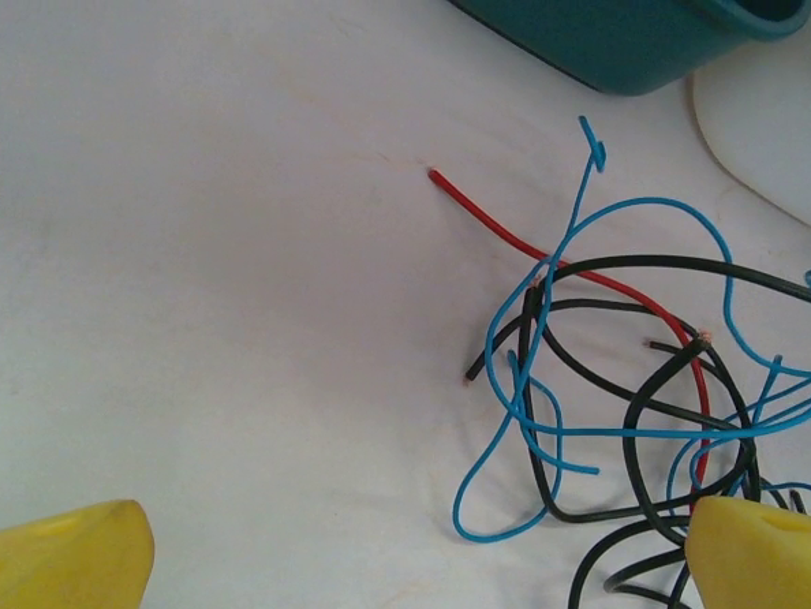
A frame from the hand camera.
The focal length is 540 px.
Question: Splitting the image down the middle and listing items per half, on which half's list, left or right, does the dark teal plastic tub @ (621, 47) not appear?
A: right
B: left
Answer: B

Question: Which half of a mirrored copy of this photo contains the part of the dark teal plastic tub @ (621, 47), left or right?
A: left
B: right
Answer: A

